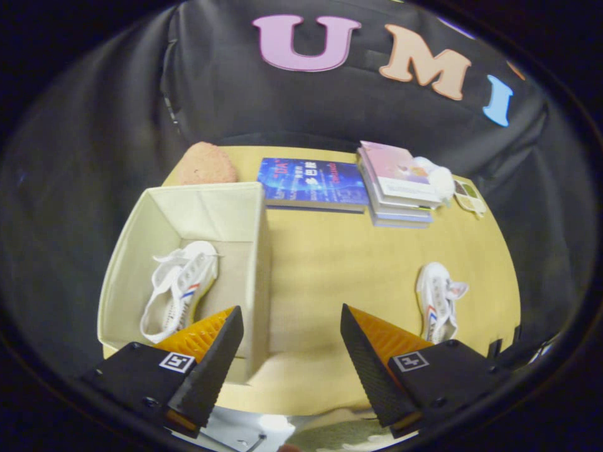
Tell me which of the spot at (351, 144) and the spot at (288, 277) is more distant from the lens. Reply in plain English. The spot at (351, 144), I'd say.
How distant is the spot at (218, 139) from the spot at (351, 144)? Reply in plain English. 507 mm
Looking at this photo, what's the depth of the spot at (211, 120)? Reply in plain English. The depth is 605 mm.
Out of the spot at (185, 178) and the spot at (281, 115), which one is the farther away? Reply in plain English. Farther: the spot at (281, 115)
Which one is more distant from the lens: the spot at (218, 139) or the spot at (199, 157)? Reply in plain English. The spot at (218, 139) lies farther out.
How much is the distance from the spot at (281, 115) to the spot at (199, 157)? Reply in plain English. Approximately 377 mm.
